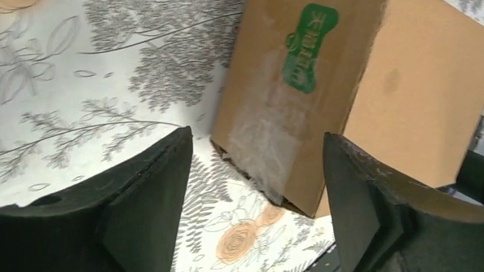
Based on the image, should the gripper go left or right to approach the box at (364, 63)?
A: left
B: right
B: right
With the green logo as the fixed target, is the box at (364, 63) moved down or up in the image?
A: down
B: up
B: up
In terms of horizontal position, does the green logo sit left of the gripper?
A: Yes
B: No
B: No
